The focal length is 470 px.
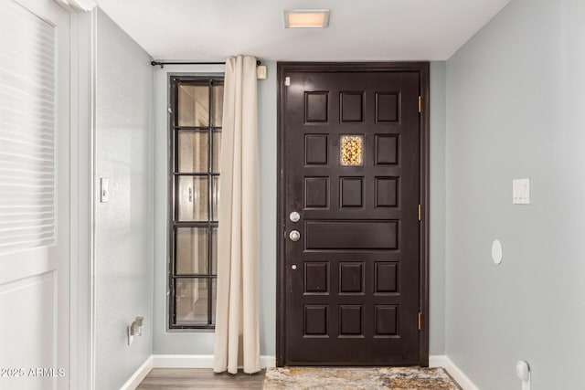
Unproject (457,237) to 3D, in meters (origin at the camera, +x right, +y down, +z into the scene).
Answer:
(1.15, 0.30, 3.26)

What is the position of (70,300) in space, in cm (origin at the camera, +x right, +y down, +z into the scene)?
(-114, 54, 239)

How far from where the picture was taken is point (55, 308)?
7.60ft

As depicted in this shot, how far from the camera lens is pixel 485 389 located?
2783 mm

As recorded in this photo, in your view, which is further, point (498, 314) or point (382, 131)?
point (382, 131)

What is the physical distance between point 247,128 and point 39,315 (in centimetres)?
180

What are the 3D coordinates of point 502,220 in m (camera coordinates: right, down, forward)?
(1.15, 0.14, 2.56)

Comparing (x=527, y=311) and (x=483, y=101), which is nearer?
(x=527, y=311)

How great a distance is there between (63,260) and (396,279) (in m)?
2.27

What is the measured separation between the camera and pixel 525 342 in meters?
2.31

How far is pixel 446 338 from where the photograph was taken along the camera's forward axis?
3486 millimetres

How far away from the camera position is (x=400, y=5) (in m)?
2.50

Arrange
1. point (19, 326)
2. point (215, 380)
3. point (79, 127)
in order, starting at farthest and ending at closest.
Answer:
1. point (215, 380)
2. point (79, 127)
3. point (19, 326)

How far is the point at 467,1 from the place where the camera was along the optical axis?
7.95 feet

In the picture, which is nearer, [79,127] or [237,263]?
[79,127]

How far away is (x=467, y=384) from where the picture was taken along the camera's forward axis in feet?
10.0

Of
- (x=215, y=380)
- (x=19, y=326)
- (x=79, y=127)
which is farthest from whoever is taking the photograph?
(x=215, y=380)

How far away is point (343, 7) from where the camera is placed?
8.27ft

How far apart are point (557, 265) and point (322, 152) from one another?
72.9 inches

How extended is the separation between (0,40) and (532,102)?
2359mm

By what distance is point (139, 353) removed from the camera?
326cm

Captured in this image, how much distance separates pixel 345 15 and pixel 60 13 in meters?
1.49

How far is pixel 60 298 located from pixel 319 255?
1.79m
